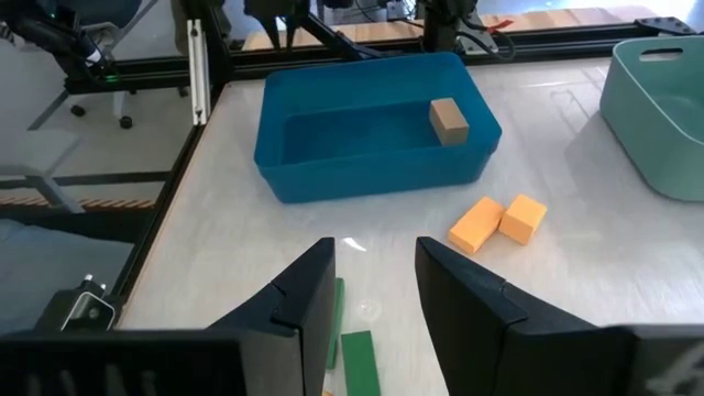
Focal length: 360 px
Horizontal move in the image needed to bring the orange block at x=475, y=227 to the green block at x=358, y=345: left.
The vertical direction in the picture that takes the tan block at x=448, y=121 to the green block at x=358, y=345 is down.
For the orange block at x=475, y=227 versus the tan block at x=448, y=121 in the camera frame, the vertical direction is down.
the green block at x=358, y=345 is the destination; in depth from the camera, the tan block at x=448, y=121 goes closer
